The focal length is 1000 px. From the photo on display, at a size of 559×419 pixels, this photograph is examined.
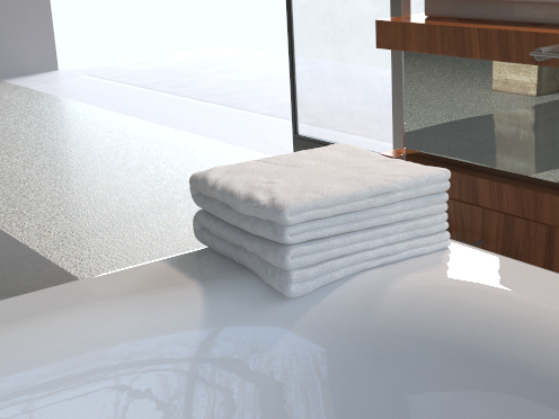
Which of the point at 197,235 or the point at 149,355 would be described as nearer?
the point at 149,355

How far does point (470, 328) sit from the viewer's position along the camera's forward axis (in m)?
1.37

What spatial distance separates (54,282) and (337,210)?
5.74 feet

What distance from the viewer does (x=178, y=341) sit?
1.43 meters

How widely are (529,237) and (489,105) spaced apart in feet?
1.22

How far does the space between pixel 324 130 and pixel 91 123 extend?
4285mm

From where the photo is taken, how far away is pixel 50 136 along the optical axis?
5.12m

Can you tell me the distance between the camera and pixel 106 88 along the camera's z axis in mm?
6538

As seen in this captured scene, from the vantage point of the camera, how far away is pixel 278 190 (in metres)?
1.49

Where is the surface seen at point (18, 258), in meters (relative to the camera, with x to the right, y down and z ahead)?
(-0.86, 0.16, 3.25)

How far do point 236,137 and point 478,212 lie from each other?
2.23m

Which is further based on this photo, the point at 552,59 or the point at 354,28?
the point at 354,28

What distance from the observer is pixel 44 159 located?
463 centimetres

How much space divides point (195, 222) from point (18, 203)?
7.95 feet

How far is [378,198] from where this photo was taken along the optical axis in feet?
4.89

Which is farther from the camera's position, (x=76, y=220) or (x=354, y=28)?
(x=354, y=28)

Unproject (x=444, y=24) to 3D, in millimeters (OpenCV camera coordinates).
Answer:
(444, -500, 2740)

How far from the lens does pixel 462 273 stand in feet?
4.86

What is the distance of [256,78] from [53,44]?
72.1 inches

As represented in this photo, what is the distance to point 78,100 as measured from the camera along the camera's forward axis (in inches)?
242

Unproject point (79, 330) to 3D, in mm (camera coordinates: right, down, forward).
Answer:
(-280, 170, 1382)

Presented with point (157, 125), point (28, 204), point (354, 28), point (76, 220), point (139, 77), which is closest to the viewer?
point (76, 220)

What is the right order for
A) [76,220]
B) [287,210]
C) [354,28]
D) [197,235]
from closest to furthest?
1. [287,210]
2. [197,235]
3. [76,220]
4. [354,28]
